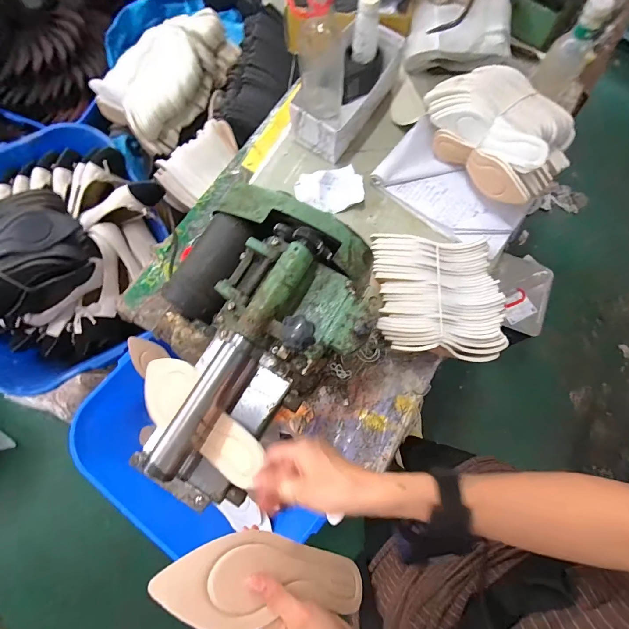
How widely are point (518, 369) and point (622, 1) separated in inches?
42.59

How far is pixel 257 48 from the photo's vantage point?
102.7 centimetres

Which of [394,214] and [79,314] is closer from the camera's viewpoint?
[394,214]

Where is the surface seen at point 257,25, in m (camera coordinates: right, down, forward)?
(-0.151, -0.788, 1.022)

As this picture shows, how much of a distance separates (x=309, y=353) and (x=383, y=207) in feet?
1.558

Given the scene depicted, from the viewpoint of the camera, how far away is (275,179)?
30.76 inches

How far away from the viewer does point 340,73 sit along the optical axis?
0.678 meters

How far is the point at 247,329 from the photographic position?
0.407 meters

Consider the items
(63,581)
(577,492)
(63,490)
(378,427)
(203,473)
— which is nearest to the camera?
(577,492)

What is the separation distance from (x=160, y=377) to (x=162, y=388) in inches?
0.59

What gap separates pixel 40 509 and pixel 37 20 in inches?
74.41

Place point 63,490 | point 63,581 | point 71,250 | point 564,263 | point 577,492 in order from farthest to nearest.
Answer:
point 564,263 > point 63,490 > point 63,581 > point 71,250 > point 577,492

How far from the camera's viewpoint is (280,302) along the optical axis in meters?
0.424

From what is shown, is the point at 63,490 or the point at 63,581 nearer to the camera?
the point at 63,581

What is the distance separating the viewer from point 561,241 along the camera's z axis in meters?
1.519

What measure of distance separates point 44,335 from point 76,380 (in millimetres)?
391

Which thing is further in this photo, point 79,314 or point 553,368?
point 553,368

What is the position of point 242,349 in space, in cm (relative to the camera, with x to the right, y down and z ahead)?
(-8.4, 4.3, 41.2)

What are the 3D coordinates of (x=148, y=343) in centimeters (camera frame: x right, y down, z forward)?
(-39.2, 7.4, 83.9)

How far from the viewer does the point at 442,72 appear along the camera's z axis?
0.863 meters

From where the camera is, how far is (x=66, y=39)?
1488 millimetres

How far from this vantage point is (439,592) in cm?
36.0

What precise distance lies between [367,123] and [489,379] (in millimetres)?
982
